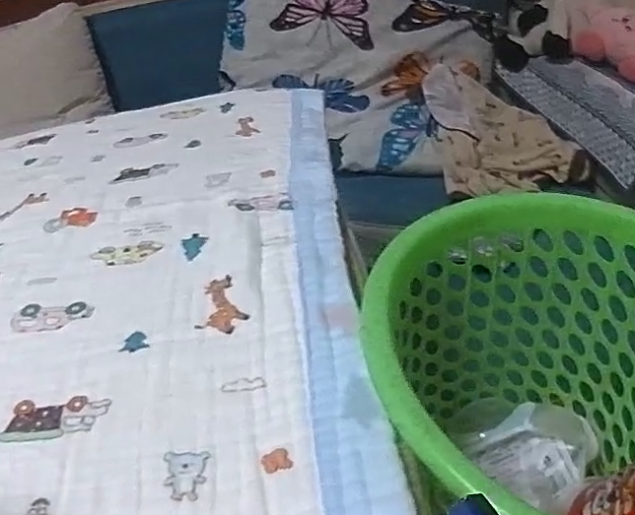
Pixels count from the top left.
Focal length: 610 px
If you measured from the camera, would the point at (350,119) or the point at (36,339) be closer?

The point at (36,339).

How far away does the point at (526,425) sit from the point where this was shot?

38.3 centimetres.

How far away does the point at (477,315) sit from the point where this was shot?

41.8 centimetres.

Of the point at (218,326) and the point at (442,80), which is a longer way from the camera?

The point at (442,80).

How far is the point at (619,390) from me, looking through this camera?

42.6 centimetres.

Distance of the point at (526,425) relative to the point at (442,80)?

94.5 centimetres.

